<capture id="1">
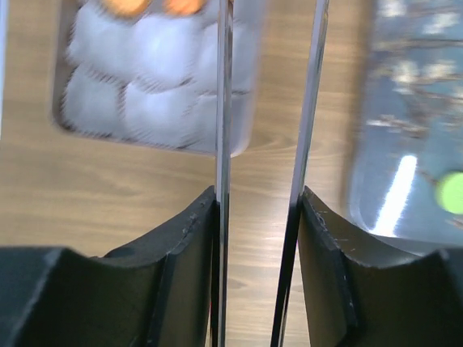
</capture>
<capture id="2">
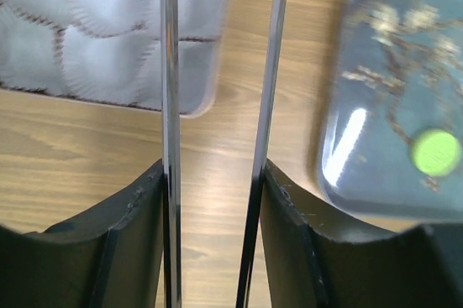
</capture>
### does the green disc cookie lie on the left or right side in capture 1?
Right.

